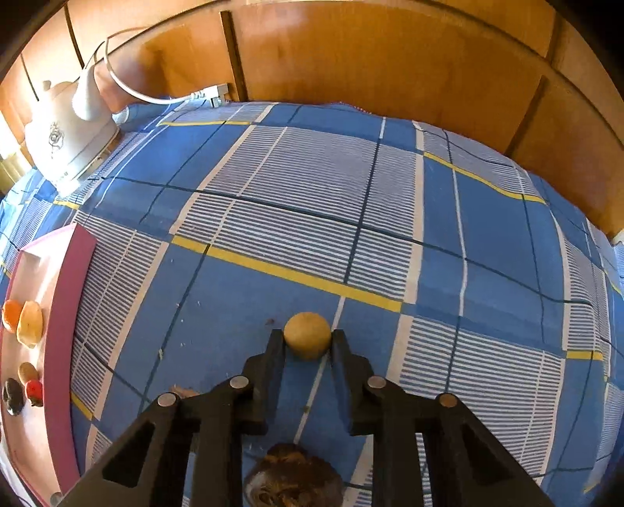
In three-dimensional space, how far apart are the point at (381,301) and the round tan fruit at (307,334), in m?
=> 0.052 m
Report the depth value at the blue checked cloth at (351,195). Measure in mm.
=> 171 mm
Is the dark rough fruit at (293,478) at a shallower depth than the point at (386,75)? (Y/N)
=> Y
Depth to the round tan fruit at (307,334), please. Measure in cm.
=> 11.2 cm
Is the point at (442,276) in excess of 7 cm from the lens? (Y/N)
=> Y
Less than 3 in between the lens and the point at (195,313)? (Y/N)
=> N
